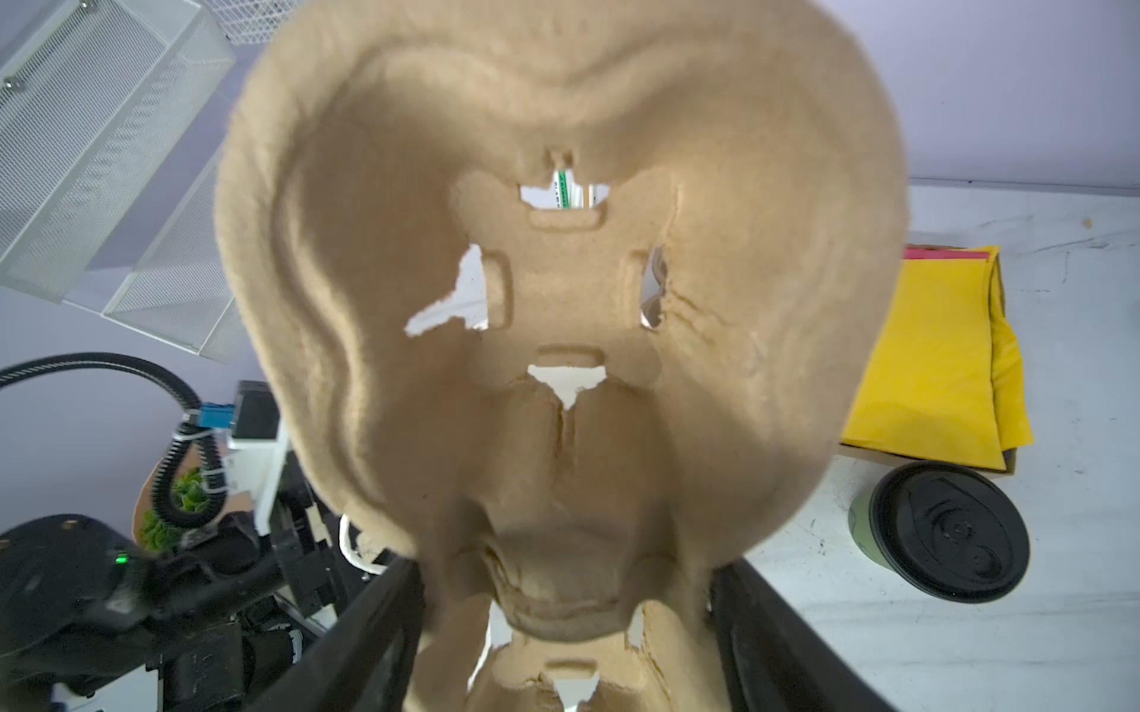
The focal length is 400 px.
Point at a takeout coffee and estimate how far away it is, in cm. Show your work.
Position in the image: (950, 530)
Opposite edges: (910, 583), (979, 474)
Apparent span = sqrt((979 - 910)**2 + (583 - 474)**2) = 129 px
Real span ~ 8.8 cm
Depth = focal length * real span / apparent span = 400 * 8.8 / 129 = 27.3 cm
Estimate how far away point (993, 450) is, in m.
0.344
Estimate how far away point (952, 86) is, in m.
0.419
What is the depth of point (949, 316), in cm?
39.6
